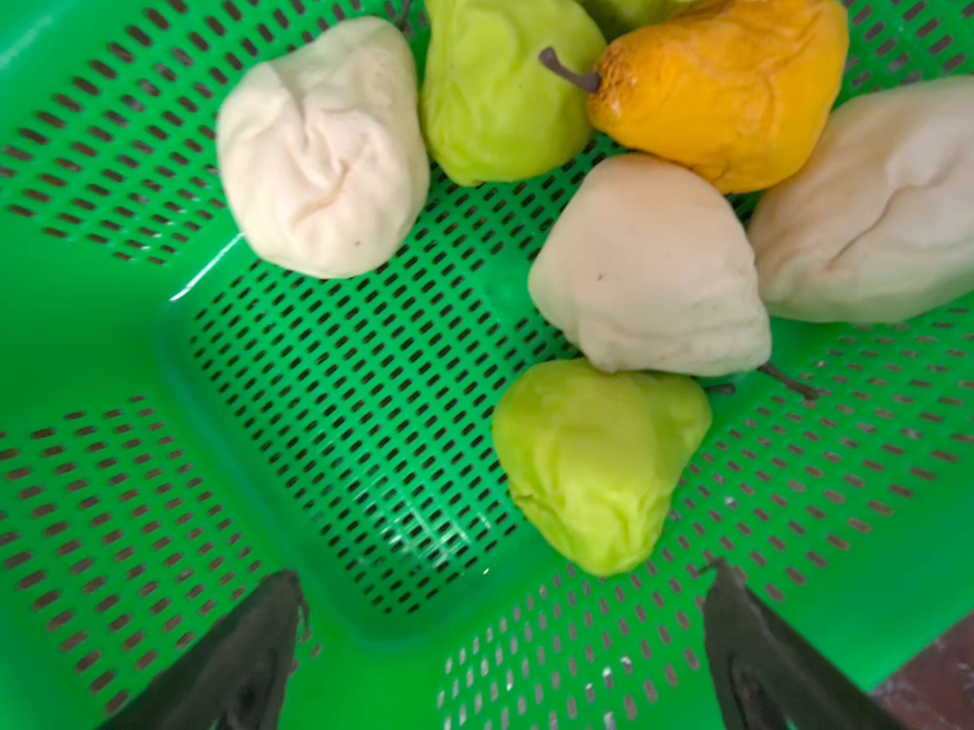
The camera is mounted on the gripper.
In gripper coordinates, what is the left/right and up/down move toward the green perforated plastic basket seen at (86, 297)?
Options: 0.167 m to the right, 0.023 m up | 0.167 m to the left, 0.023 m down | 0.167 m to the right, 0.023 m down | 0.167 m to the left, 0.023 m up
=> 0.167 m to the left, 0.023 m up
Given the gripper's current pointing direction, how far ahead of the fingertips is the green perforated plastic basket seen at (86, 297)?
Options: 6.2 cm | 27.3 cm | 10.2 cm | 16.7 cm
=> 10.2 cm
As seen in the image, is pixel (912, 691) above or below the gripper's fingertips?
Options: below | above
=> below
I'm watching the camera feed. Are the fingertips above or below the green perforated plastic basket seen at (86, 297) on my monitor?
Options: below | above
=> below
